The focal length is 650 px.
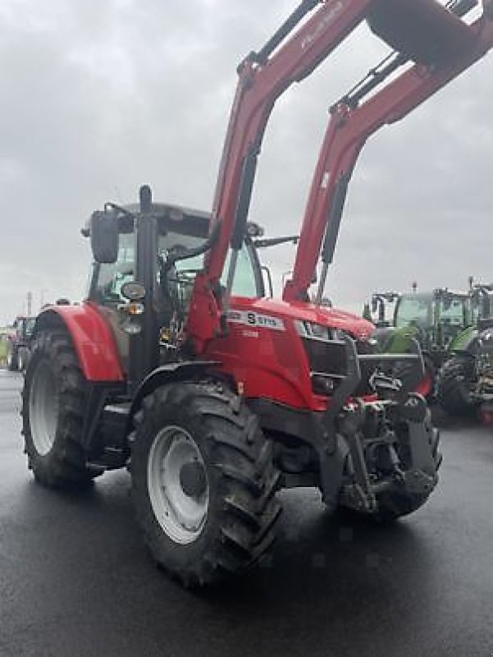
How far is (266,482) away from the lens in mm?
3713

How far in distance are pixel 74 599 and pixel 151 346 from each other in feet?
6.27

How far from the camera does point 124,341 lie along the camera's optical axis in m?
5.53

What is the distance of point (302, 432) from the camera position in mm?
4141

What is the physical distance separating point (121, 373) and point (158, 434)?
137 centimetres

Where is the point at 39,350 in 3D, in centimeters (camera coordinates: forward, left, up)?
(611, 194, -20)

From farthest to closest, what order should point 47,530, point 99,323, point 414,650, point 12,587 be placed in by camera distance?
1. point 99,323
2. point 47,530
3. point 12,587
4. point 414,650

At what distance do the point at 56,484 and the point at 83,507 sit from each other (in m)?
0.55

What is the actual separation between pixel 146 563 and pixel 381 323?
11.3m

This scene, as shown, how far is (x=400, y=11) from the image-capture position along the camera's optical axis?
4.03 metres

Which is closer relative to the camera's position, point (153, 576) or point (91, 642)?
point (91, 642)

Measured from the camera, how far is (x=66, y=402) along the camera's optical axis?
5.48m

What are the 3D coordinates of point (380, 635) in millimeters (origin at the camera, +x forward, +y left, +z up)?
(3312, -682, -1562)

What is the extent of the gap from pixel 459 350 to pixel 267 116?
8.67 m

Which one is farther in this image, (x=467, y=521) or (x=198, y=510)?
(x=467, y=521)

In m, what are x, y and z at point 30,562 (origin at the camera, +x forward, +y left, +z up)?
(4.21, 1.40, -1.52)

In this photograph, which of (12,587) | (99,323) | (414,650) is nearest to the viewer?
(414,650)

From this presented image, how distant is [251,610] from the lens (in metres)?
3.58

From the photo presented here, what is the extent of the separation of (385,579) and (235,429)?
1.38 meters

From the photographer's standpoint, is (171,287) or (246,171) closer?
(246,171)

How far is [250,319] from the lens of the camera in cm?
449

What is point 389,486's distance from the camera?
13.8 ft

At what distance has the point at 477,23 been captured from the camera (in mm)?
4312
